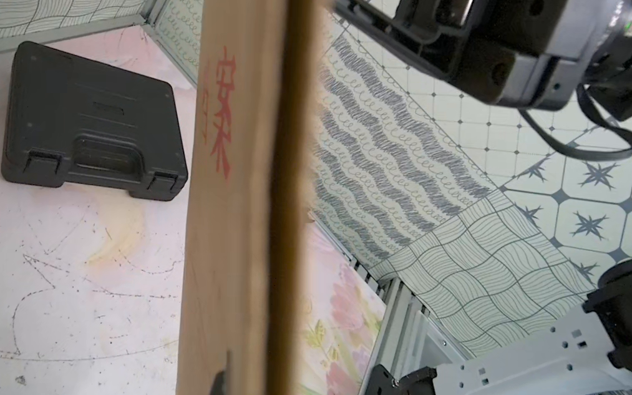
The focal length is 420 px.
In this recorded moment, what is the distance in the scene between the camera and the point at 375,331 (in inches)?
30.79

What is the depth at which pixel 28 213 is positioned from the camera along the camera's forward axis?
451 mm

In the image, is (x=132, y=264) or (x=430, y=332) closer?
(x=132, y=264)

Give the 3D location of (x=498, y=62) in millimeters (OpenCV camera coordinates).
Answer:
(67, -49, 171)

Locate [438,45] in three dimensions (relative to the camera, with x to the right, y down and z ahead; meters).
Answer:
(0.050, -0.061, 0.185)

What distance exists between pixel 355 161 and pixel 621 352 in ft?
1.604

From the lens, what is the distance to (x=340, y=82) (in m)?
0.774

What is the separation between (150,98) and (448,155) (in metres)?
0.506

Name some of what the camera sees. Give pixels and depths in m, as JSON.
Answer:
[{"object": "black plastic case", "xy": [97, 124], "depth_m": 0.503}]

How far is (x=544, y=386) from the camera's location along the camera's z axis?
0.464 metres

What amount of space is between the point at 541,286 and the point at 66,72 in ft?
2.716

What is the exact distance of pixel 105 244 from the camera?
1.648ft

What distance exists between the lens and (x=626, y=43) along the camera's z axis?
0.201m

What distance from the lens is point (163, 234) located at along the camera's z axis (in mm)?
571

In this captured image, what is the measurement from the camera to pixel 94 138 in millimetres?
494

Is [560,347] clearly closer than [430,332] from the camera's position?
Yes

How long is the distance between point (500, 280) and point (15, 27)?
0.911m

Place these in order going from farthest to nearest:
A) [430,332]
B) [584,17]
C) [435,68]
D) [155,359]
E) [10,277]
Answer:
1. [430,332]
2. [155,359]
3. [10,277]
4. [435,68]
5. [584,17]
